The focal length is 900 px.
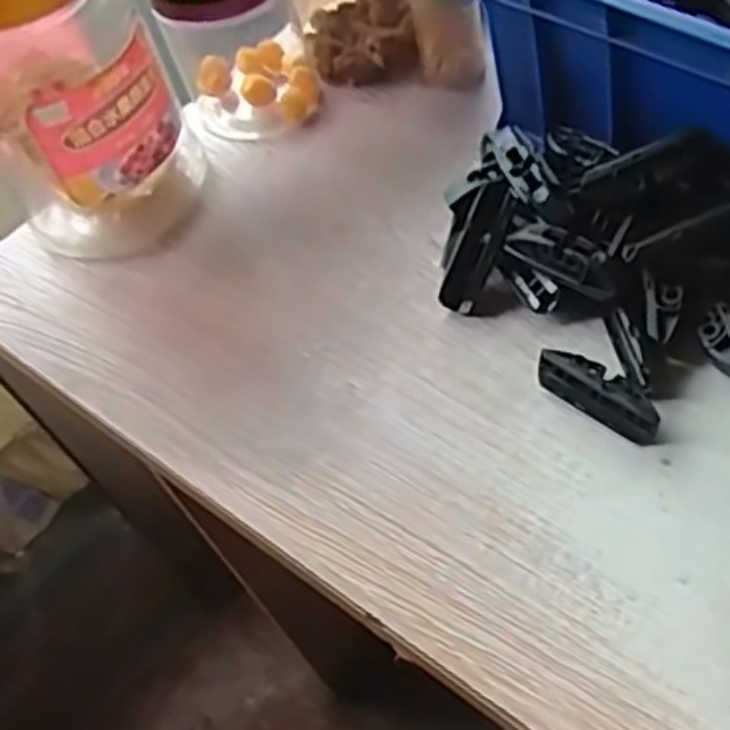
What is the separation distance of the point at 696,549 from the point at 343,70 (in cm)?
42.2

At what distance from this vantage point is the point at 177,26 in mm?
614

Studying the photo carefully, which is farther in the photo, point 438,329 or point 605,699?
point 438,329

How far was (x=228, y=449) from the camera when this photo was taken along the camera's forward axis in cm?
49.1

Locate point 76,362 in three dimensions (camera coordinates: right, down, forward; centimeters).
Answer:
(-15.6, 0.2, 54.0)

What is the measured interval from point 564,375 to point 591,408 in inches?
0.88

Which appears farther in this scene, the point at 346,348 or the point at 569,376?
the point at 346,348

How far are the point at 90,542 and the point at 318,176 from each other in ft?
3.010

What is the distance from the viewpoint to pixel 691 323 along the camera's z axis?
1.487 feet

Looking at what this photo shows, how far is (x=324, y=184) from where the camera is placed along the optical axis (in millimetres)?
616

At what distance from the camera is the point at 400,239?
1.838 feet

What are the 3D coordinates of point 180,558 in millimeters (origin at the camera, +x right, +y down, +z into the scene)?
(-233, 257, 1216)

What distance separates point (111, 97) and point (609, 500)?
34.4cm

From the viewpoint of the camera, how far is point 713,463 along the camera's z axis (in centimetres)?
41.7

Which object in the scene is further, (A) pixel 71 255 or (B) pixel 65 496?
(B) pixel 65 496

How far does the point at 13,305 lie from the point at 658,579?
1.329 ft

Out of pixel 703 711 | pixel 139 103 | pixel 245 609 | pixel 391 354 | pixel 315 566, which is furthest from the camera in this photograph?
pixel 245 609

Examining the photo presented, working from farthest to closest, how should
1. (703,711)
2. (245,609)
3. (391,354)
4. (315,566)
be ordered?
(245,609) → (391,354) → (315,566) → (703,711)

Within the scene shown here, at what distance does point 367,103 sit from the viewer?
2.128 feet

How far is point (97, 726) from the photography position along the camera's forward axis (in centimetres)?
120.3

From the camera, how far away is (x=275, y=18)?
68.7 centimetres

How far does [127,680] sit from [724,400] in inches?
39.51

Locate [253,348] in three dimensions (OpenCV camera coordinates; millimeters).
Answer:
(-59, -7, 525)
